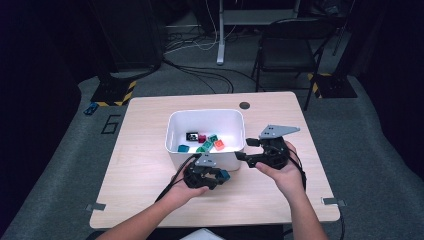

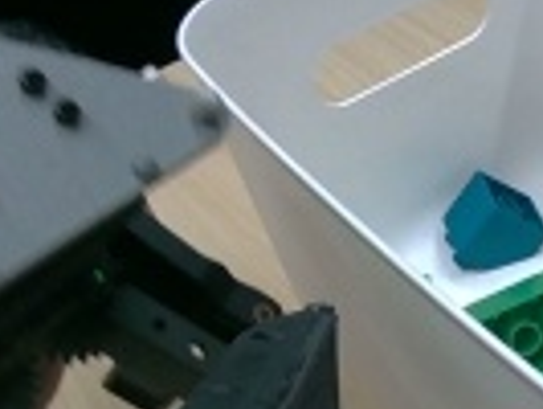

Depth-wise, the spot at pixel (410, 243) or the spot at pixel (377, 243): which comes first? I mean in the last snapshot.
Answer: the spot at pixel (377, 243)
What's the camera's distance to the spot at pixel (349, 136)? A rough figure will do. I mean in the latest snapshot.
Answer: 14 inches
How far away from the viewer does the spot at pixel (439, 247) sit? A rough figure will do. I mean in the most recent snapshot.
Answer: 15 inches
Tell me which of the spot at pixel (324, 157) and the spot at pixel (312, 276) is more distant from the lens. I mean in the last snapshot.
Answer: the spot at pixel (324, 157)
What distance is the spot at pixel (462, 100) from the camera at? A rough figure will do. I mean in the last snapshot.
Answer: 15 inches
